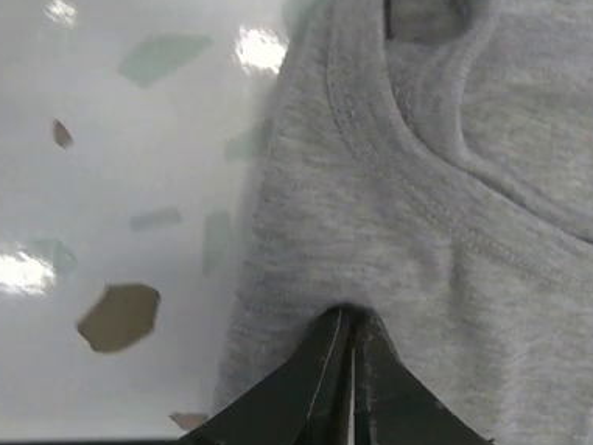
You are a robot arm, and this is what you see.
Moving forward 2.2 centimetres along where it's aimed, does the hand stay short of the grey cloth seen at [571, 145]? Yes
Which way should the end effector shift to line up with the grey cloth seen at [571, 145], left or right? Reply in plain English. To reach the grey cloth seen at [571, 145], the hand has to go right.
